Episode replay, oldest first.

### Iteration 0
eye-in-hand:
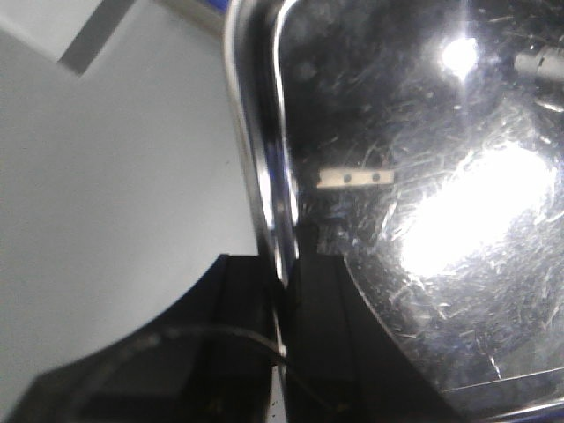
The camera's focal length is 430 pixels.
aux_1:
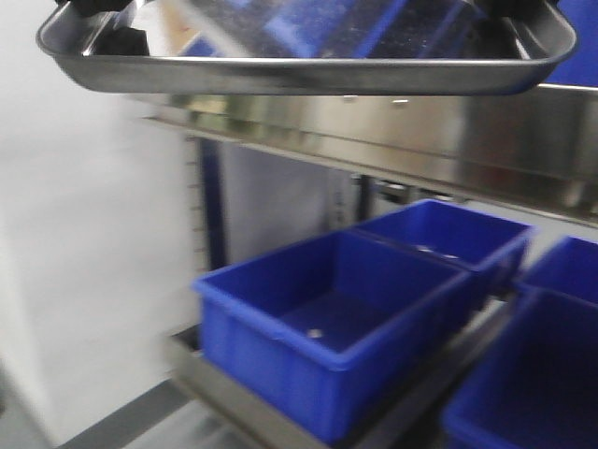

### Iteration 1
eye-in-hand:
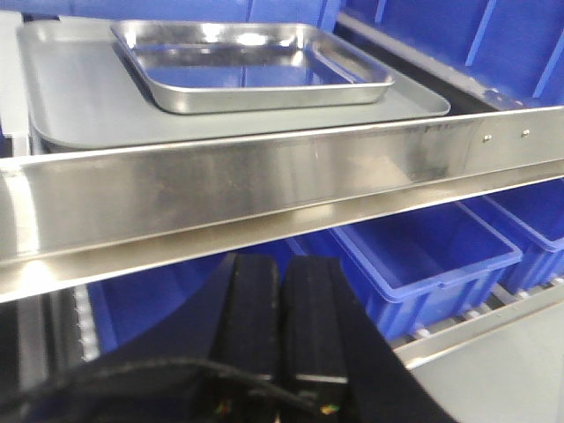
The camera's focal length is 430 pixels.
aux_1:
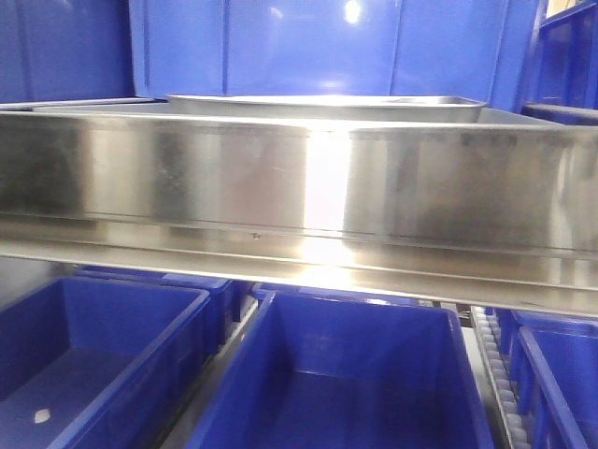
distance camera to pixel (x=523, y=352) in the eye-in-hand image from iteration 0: 16.5 centimeters
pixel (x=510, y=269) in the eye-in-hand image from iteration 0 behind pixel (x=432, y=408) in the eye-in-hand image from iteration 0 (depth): 9.3 centimeters
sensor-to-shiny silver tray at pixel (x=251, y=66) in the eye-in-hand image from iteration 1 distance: 47.4 centimeters
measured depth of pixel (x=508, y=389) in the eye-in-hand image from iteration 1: 114.7 centimeters
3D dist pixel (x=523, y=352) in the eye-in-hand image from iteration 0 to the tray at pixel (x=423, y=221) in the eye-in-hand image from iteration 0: 7.0 centimeters
